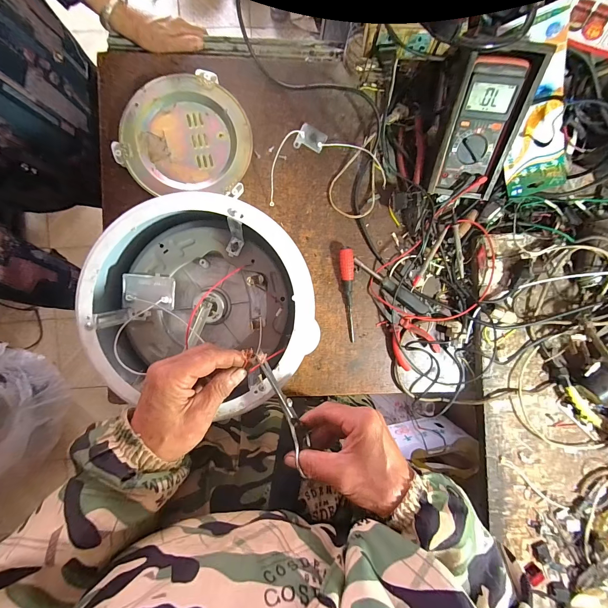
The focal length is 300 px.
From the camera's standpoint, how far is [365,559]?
0.717 ft

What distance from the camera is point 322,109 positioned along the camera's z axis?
1.744 ft

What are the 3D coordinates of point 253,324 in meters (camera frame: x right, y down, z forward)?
(-0.061, 0.024, 0.364)

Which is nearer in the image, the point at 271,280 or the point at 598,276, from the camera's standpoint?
the point at 271,280

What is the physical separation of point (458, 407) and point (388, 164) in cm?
109.1

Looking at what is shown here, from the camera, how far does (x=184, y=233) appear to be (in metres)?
0.377

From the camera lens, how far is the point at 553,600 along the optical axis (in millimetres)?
543

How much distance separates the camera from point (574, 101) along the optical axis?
0.474 m

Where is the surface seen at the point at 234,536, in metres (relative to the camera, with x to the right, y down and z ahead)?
(-0.054, 0.178, 0.233)

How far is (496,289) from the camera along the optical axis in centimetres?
53.1

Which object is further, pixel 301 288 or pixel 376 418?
pixel 301 288

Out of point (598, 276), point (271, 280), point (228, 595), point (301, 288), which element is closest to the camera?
point (228, 595)

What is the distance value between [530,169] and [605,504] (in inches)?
23.39

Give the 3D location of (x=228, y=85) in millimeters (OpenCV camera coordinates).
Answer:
(-128, -370, 515)

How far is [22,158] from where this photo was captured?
0.414 meters

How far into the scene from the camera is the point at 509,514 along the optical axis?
53.7 cm

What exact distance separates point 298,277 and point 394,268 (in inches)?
10.21

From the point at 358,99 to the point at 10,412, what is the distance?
54.07 inches

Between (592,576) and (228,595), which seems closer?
(228,595)

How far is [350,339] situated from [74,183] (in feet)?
1.725

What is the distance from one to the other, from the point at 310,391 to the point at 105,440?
0.333 metres

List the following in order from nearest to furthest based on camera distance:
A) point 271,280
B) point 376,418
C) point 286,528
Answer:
point 286,528 < point 376,418 < point 271,280

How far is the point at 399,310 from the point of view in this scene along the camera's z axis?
0.544 meters
